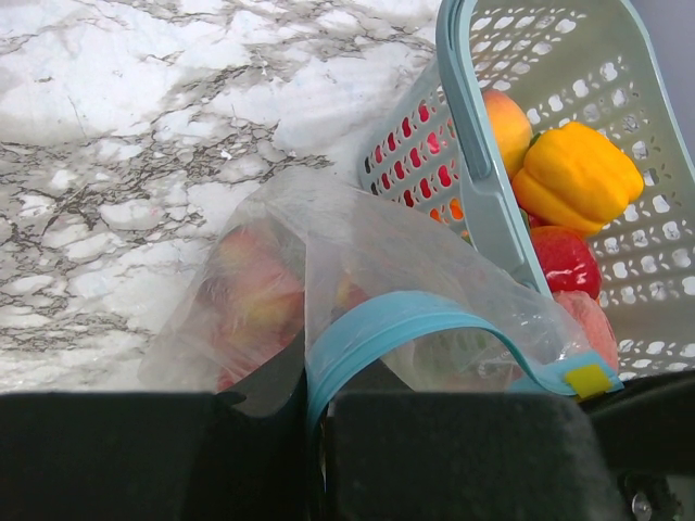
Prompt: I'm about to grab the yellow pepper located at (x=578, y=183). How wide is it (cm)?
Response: Roughly 8.1 centimeters.

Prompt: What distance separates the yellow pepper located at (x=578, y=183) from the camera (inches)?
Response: 12.0 inches or so.

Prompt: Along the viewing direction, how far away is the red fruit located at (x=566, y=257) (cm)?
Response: Somewhere near 30.0 centimeters.

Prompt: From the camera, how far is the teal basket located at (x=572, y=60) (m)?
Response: 0.332 meters.

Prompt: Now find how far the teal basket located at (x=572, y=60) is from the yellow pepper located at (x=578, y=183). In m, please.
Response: Looks like 0.107 meters.

